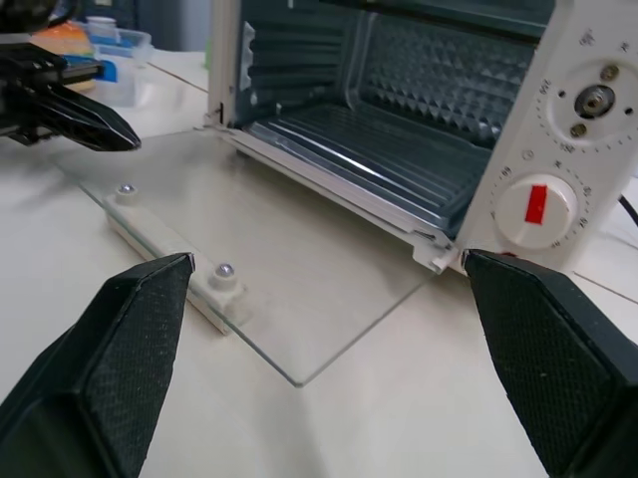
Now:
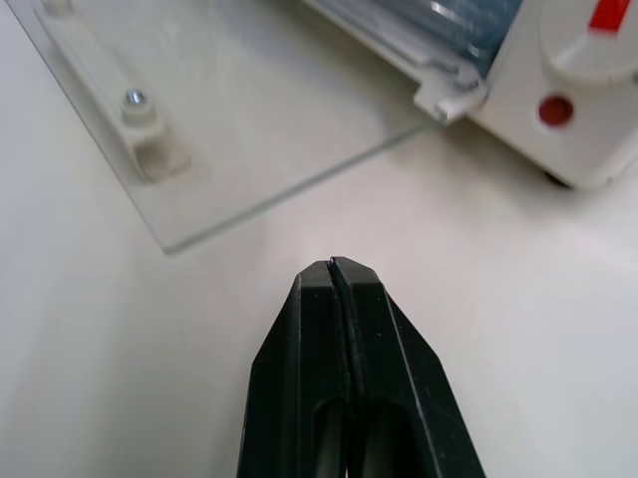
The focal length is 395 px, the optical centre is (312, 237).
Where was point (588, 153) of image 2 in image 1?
hidden
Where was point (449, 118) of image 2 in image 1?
[441, 269]
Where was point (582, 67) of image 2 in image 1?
[523, 238]
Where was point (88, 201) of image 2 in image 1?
hidden
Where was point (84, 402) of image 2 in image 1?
out of view
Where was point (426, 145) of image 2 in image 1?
[417, 288]
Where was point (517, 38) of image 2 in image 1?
[475, 218]
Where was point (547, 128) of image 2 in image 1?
hidden
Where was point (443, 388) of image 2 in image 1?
on the gripper
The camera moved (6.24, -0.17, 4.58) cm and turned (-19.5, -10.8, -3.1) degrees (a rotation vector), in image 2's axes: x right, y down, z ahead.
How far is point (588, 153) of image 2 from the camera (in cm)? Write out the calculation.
Match in image 1: hidden, so can't triangulate
Estimated depth: about 14.9 cm
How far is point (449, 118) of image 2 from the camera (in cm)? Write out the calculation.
Match in image 1: (441, 269)
Lens distortion: small
Corrected for the turn = (441, 269) rotated by (19.5, 10.8, 3.1) degrees = (538, 139)
Parallax in x = 538 - 449 = 89 px
Pixels from centre = 538 - 312 = 226 px
Depth = (focal length * move right - pixels from centre * move ahead) / parallax = (395 * 6.24 - 226 * 4.58) / 89 = (2464.8 - 1035.08) / 89 = 1429.72 / 89 = 16.1 cm
